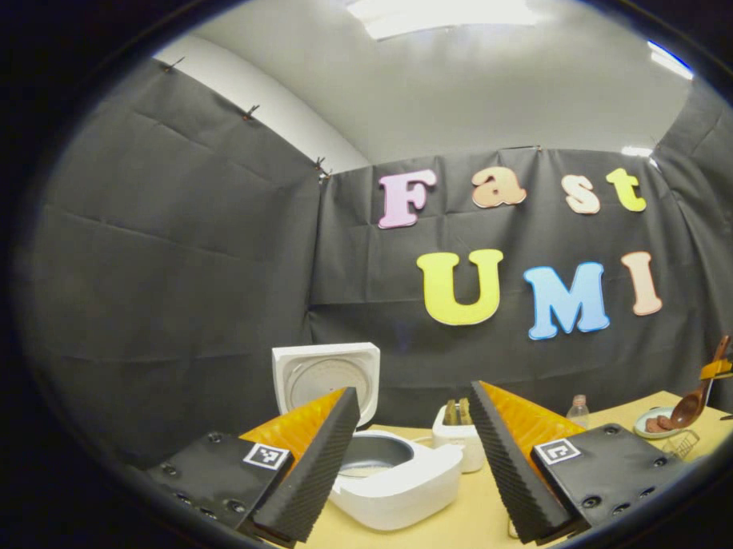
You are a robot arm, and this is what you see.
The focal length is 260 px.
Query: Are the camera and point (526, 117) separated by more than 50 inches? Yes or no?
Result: yes
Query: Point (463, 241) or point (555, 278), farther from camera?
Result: point (463, 241)
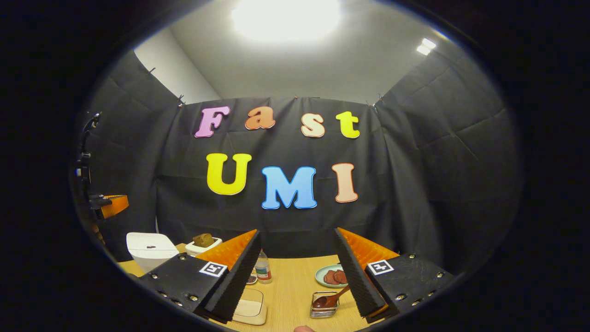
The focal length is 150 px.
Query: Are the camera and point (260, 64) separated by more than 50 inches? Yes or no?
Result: yes
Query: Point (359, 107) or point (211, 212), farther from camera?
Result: point (359, 107)
